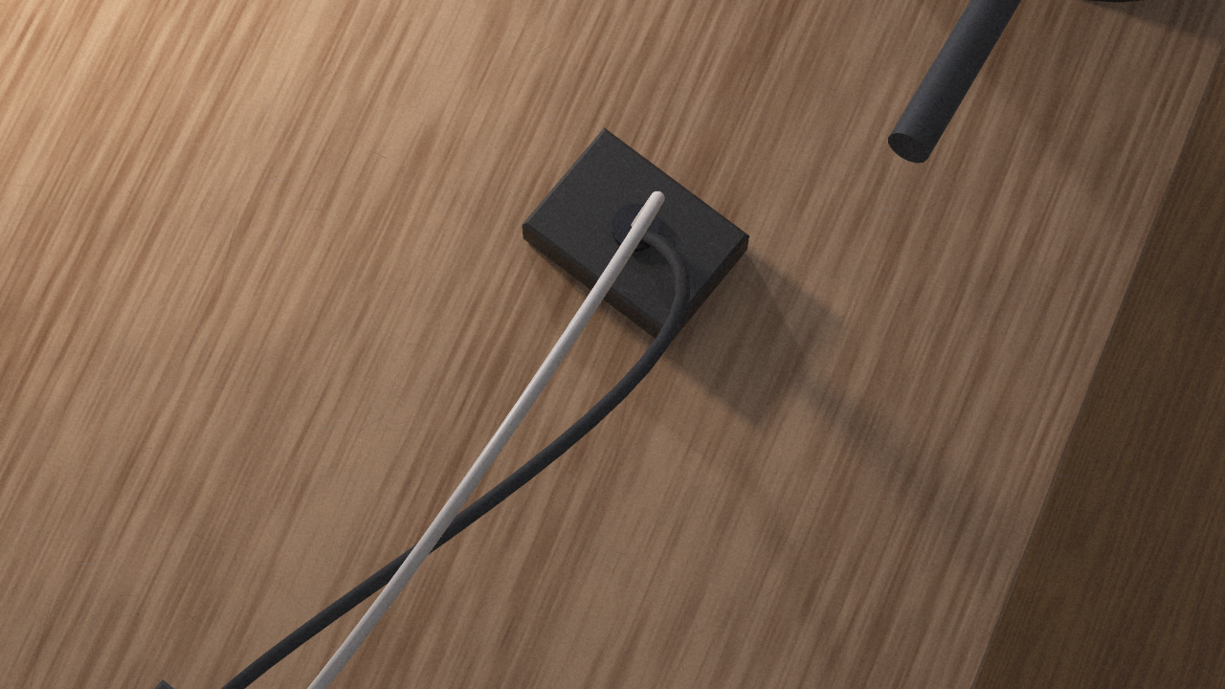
**Question:** What distance separates the surface at [707, 423] from the camera? Tell me briefly.
**Answer:** Looks like 1.58 meters.

**Question:** What's the camera depth reading for the surface at [961, 175]? Tell me briefly.
**Answer:** Approximately 1.62 meters.

**Question:** From the camera, how far is the surface at [545, 274]? Tell me briefly.
**Answer:** 1.60 meters.

**Question:** Can you tell how far the surface at [430, 512] is from the camera? Tell me briefly.
**Answer:** The surface at [430, 512] sits about 1.56 meters away.

**Question:** From the viewpoint of this shot, is the surface at [583, 211] under 1 meter away? (yes/no)
**Answer:** No.

**Question:** Is distance camera to the surface at [759, 184] smaller than 4 meters? (yes/no)
**Answer:** Yes.

**Question:** camera to the surface at [345, 627] distance pls
Tell me briefly.
**Answer:** Approximately 1.55 meters.

